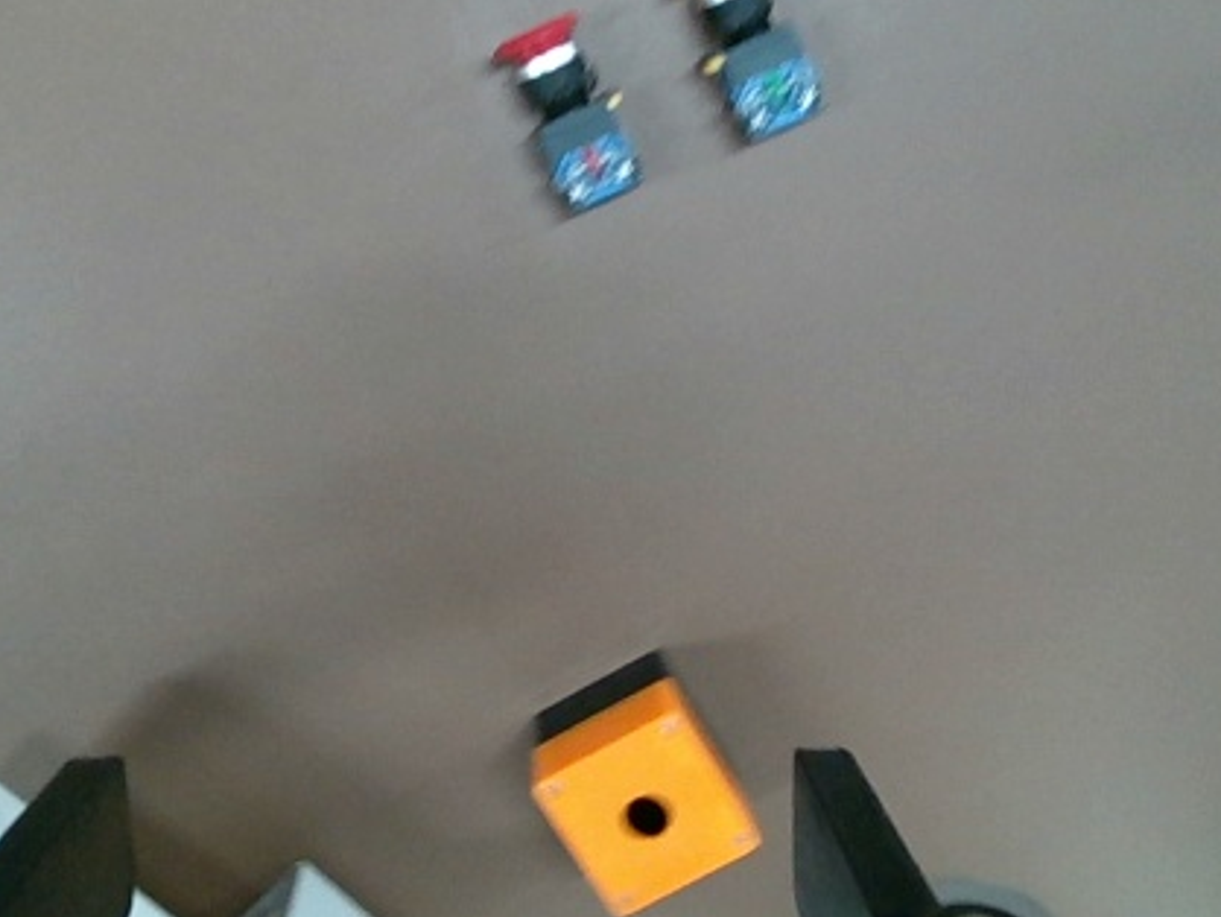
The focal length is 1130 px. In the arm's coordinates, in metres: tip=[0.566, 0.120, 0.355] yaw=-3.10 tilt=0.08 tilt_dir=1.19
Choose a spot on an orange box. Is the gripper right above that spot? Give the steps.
Orange box: pixel (635, 789)
Where the gripper would land: (529, 346)
Gap right in the image ≈ 0.045 m
Gap up in the image ≈ -0.189 m
Image right, in the arm's axes = (cos(yaw), sin(yaw)) = (cos(-3.10), sin(-3.10)) = (-0.999, -0.042)
Image up, in the arm's axes = (-sin(yaw), cos(yaw)) = (0.042, -0.999)
Move = gap right · image right + gap up · image up = 0.045 · (-0.999, -0.042) + (-0.189) · (0.042, -0.999) = (-0.053, 0.187) m
Goal = tip + move = (0.566, 0.120) + (-0.053, 0.187) = (0.513, 0.307) m
Distance to move = √((-0.053)² + 0.187²) = 0.194 m
Lined up (within 0.02 m)? 0.194 ≥ 0.02, so no
